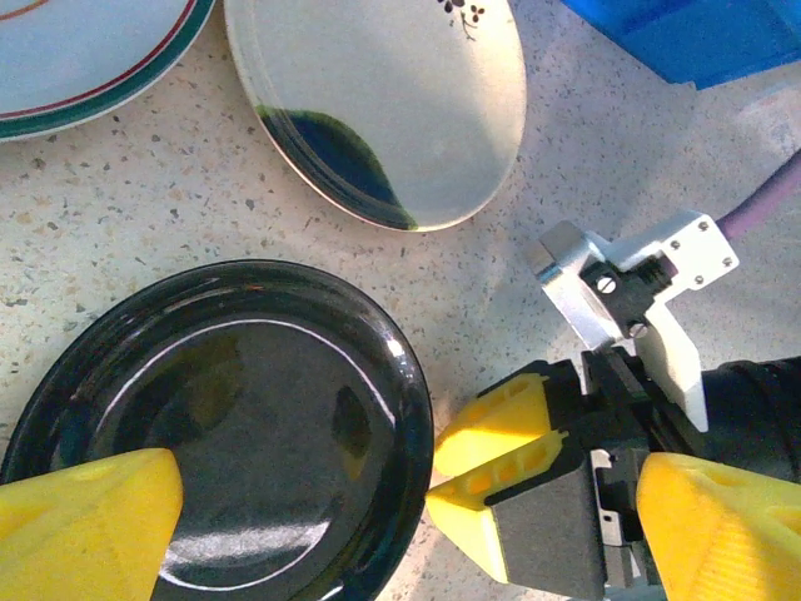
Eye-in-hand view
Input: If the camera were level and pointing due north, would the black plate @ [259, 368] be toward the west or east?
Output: West.
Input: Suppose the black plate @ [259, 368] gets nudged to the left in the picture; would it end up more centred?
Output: No.
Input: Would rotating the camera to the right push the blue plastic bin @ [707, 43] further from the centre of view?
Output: No.
